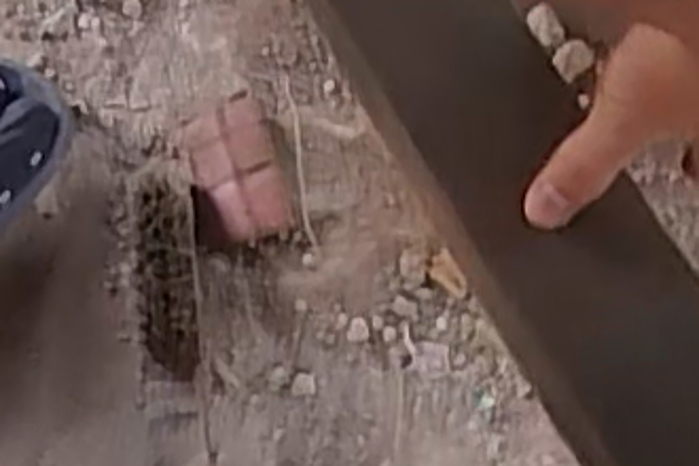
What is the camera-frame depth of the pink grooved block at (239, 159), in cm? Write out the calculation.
Edges: (224, 98), (256, 246)
Real span parallel to the image plane ≈ 8.6 cm
Span in pixels = √((256 - 224)² + (246 - 98)²) = 151 px
Focal length ≈ 1190 px
Distance from the camera = focal length · real span / span in pixels = 1190 · 8.6 / 151 = 67.8 cm
